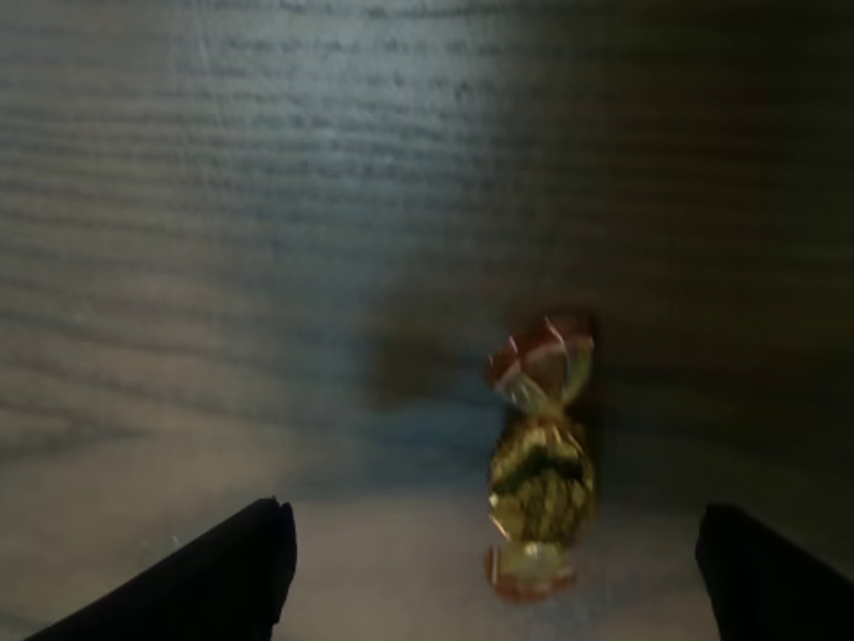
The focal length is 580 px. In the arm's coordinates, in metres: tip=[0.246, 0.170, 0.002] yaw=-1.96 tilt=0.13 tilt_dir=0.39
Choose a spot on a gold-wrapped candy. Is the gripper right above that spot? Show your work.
Gold-wrapped candy: at (539, 365)
Spot straight below the gripper: (510, 474)
Gap right in the image ≈ 0.004 m
Gap up in the image ≈ 0.019 m
Image right, in the arm's axes = (cos(yaw), sin(yaw)) = (cos(-1.96), sin(-1.96)) = (-0.379, -0.925)
Image up, in the arm's axes = (-sin(yaw), cos(yaw)) = (0.925, -0.379)
Move = gap right × image right + gap up × image up = 0.004 × (-0.379, -0.925) + 0.019 × (0.925, -0.379) = (0.016, -0.011) m
New position = tip + move = (0.246, 0.170) + (0.016, -0.011) = (0.262, 0.159) m
Length of the move = √(0.016² + (-0.011)²) = 0.019 m
Lined up (within 0.02 m)? 0.019 < 0.02, so yes
